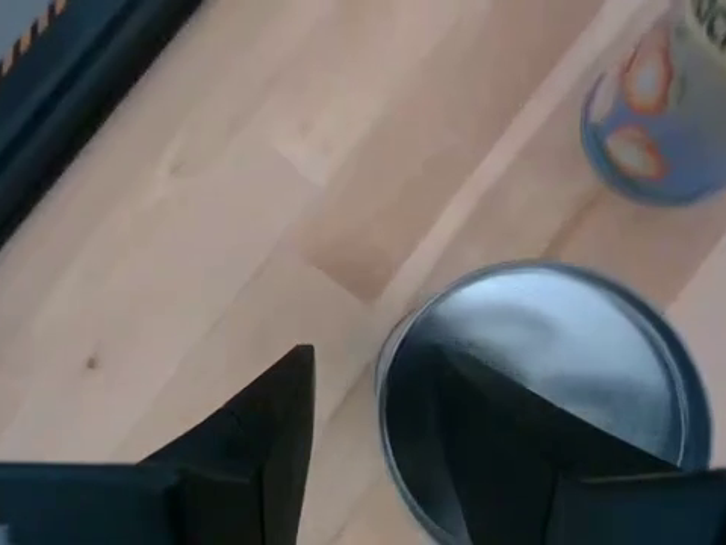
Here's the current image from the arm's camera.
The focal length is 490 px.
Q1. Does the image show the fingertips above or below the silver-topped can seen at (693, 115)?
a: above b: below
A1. b

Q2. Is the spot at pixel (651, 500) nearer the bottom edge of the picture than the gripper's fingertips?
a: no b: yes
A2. b

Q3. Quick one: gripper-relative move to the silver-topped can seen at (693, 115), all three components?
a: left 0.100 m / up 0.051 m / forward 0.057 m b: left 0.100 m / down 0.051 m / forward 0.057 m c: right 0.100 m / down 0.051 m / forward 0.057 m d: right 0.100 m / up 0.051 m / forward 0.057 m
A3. d

